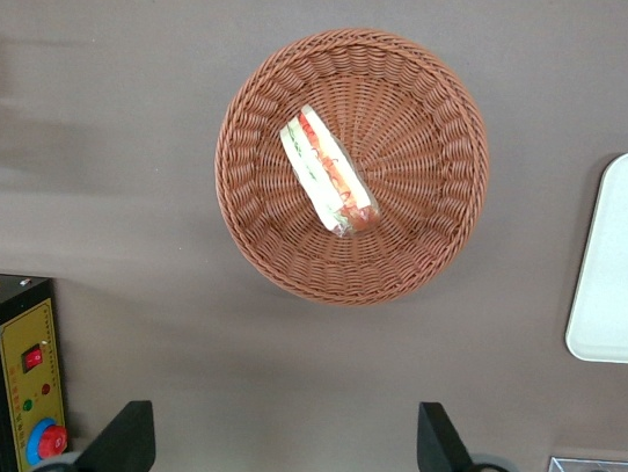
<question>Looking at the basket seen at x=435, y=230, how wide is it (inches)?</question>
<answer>11.4in</answer>
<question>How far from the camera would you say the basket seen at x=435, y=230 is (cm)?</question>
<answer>52.2cm</answer>
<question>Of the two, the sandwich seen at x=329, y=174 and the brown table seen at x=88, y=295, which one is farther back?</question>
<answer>The brown table</answer>
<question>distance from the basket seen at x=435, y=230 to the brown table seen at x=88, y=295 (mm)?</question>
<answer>453mm</answer>
